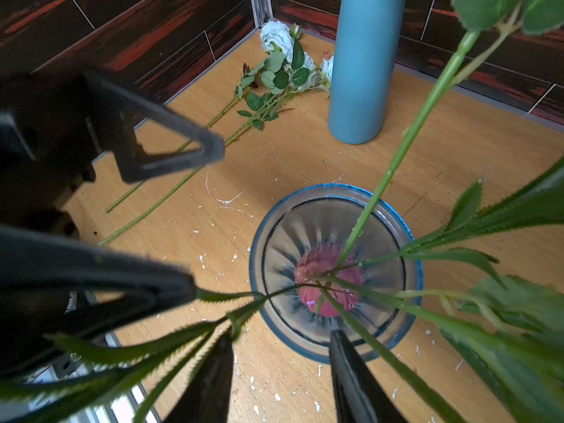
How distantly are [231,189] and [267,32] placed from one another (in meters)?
0.36

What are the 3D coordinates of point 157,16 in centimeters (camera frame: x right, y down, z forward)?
(-28.5, -41.6, 52.8)

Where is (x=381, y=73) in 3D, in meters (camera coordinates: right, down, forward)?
(0.140, -0.182, 0.338)

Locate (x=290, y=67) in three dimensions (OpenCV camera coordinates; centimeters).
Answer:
(1.6, -26.5, 46.3)

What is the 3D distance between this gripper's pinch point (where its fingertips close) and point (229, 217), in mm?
335

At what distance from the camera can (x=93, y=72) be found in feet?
0.39

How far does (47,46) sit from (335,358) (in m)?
0.67

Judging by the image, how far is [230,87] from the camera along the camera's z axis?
566mm

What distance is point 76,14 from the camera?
0.43 meters

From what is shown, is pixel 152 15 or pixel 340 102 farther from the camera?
pixel 152 15

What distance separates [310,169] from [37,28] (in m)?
0.55

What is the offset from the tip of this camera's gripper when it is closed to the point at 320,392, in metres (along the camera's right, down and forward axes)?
(0.050, 0.158, 0.200)

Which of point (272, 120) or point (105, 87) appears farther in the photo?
point (272, 120)

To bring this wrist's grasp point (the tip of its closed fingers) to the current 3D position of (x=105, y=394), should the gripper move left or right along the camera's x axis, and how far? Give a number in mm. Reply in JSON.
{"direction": "left", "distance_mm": 50}

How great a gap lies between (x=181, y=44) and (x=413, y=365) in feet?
2.52

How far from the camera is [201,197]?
17.43 inches

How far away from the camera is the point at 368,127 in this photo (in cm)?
41.0

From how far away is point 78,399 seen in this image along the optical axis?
63 millimetres

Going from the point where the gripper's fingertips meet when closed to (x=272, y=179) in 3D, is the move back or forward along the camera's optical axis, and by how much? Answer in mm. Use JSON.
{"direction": "forward", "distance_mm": 343}

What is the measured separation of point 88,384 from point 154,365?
17 mm

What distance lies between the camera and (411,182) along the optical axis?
399 millimetres

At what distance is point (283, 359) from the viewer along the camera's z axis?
31.6 centimetres

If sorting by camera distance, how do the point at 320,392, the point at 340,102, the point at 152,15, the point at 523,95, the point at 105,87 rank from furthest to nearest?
the point at 152,15 > the point at 523,95 > the point at 340,102 > the point at 320,392 > the point at 105,87

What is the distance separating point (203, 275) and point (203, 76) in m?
0.48

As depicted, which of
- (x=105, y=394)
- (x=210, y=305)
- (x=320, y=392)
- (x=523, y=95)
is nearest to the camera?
(x=105, y=394)

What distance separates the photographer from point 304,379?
0.30m

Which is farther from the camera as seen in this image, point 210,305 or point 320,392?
point 210,305
